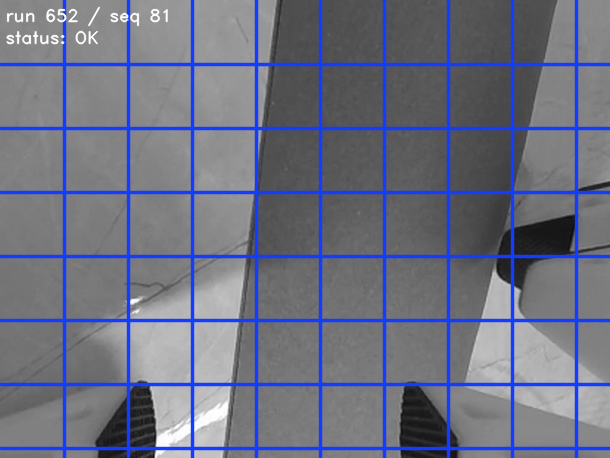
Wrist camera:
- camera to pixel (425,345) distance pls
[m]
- 0.168m
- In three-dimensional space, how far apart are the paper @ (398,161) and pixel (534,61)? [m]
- 0.061m
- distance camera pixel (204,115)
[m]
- 0.089m
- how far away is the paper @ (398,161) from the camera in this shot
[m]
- 0.130m
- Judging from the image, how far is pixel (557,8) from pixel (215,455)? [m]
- 0.145m
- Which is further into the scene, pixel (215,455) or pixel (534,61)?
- Pixel (534,61)
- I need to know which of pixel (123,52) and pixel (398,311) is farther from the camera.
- Pixel (398,311)
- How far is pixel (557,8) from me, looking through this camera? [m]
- 0.161m
